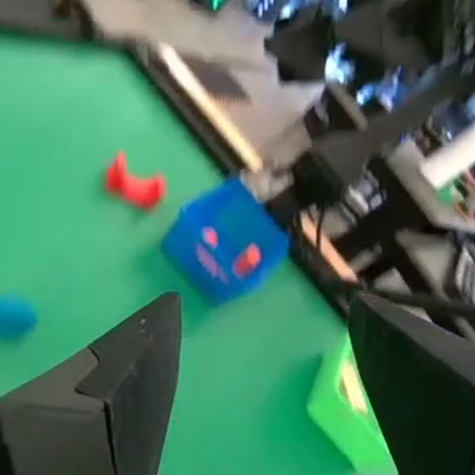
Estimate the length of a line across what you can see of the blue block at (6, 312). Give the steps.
Real span ~ 2.9 cm
Edges: (6, 296), (6, 338)
Span in the image = 338 - 296 = 42 px
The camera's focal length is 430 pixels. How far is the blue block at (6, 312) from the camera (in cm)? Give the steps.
Distance from the camera = focal length * real span / span in the image = 430 * 2.9 / 42 = 29.7 cm
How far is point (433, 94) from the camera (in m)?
0.599
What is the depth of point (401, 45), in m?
0.283
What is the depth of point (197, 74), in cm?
315.1
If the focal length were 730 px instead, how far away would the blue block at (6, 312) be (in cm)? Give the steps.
Distance from the camera = focal length * real span / span in the image = 730 * 2.9 / 42 = 50.4 cm
